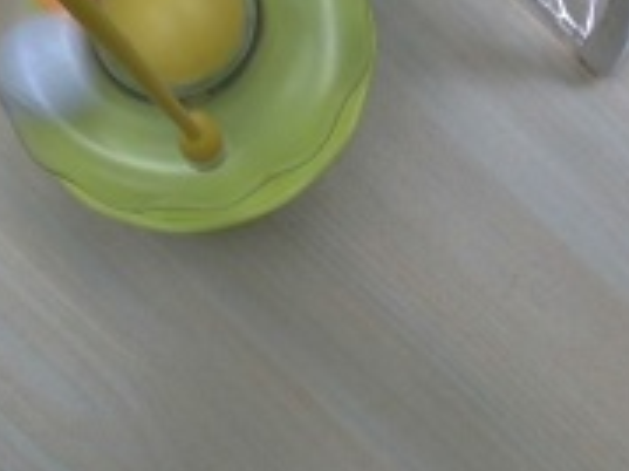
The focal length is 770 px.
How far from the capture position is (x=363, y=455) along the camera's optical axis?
8.52 inches

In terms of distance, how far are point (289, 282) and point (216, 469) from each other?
55 mm

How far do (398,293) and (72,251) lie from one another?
0.302 ft

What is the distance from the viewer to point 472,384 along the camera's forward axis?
8.60 inches

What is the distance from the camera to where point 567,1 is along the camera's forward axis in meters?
0.220

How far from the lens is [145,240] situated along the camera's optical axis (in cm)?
21.1

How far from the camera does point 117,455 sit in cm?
21.1

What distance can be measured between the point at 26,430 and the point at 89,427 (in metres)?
0.018

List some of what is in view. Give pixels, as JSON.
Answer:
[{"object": "toy", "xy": [191, 47]}]

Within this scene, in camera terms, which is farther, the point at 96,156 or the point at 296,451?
the point at 296,451

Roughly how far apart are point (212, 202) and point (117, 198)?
2.2 centimetres

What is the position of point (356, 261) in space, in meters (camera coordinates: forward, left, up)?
(0.216, -0.011, -0.007)

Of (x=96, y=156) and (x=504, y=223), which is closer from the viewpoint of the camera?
(x=96, y=156)

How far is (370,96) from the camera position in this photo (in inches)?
8.49

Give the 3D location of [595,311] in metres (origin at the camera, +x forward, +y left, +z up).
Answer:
(0.221, -0.077, -0.021)

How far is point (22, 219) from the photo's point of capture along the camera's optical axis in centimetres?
20.9

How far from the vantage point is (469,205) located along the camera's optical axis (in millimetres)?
218
